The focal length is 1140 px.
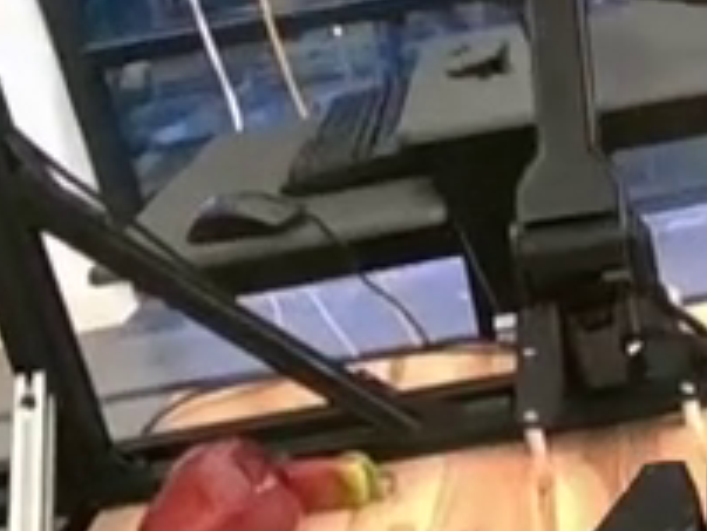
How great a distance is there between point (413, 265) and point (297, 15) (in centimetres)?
258.0

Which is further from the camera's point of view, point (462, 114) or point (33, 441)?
point (462, 114)

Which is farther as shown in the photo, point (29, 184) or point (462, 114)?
point (462, 114)

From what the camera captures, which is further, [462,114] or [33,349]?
[462,114]

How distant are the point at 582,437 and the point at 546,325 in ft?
0.33

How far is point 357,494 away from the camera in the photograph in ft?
2.37

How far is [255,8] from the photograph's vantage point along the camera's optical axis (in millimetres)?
3685

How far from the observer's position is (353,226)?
113.5cm

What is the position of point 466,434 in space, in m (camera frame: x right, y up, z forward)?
(0.077, -0.113, 0.759)

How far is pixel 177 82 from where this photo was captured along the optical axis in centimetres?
378.5

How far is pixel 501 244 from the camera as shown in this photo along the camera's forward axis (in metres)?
1.09

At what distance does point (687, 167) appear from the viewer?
347.6 cm

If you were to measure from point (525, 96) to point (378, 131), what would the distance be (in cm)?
24.7

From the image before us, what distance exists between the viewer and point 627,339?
0.74 m

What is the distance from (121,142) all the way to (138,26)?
1.232 ft

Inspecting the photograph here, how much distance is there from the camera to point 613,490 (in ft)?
2.18

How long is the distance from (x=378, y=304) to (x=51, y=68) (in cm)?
289.4

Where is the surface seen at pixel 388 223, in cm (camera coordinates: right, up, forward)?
(3.9, 4.1, 112.5)

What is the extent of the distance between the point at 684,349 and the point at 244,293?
0.51 m

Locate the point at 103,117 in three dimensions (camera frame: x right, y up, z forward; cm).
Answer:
(-76.1, 46.5, 386.5)

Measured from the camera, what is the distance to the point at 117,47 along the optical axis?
12.445ft
